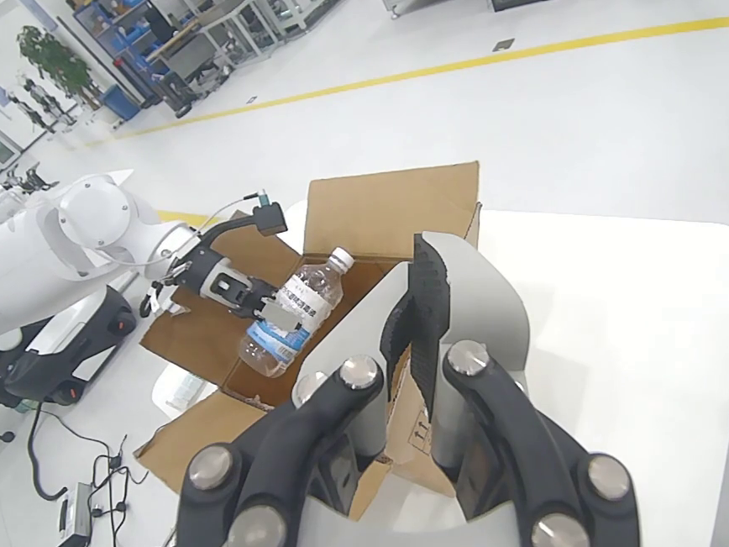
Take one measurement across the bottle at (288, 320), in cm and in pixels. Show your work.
True size ≈ 17.7 cm
Opposite edges: (252, 367), (344, 250)
Size in the image = √((344 - 252)² + (367 - 250)²) = 149 px
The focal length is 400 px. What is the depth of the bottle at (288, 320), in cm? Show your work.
Depth = focal length × true size / size in the image = 400 × 17.7 / 149 = 47.5 cm
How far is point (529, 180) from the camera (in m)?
1.699
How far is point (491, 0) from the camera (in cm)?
280.0
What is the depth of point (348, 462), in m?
0.084
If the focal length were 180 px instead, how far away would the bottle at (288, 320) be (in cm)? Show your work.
Depth = focal length × true size / size in the image = 180 × 17.7 / 149 = 21.4 cm
